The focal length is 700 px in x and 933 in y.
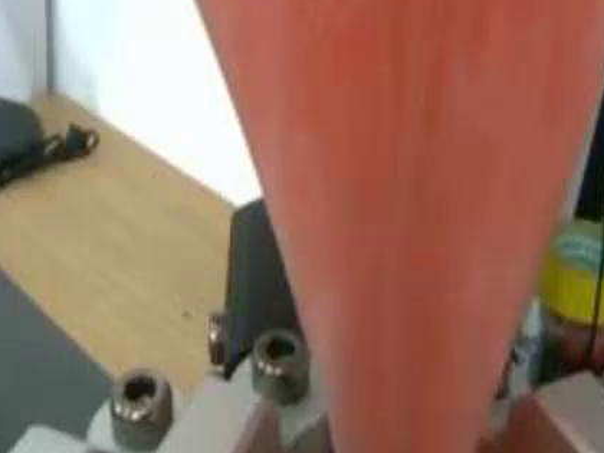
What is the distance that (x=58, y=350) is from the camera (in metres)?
0.547

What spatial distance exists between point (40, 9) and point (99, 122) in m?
0.204

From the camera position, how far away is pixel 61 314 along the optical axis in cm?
57.6

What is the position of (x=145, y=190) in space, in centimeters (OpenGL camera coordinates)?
(-16.7, 2.9, -72.9)

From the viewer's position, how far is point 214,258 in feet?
2.192

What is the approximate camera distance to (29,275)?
603mm

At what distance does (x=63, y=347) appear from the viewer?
55.0 cm

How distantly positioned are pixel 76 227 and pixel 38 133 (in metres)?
0.140

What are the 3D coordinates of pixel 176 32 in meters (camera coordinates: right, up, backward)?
(-0.147, 0.169, -0.792)

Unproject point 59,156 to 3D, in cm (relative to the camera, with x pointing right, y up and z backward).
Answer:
(-26.3, 5.7, -73.8)

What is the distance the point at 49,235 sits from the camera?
2.122 ft

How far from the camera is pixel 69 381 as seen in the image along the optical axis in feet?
1.730

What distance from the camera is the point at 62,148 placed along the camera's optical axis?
2.439 feet

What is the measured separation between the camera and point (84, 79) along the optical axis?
0.917 m
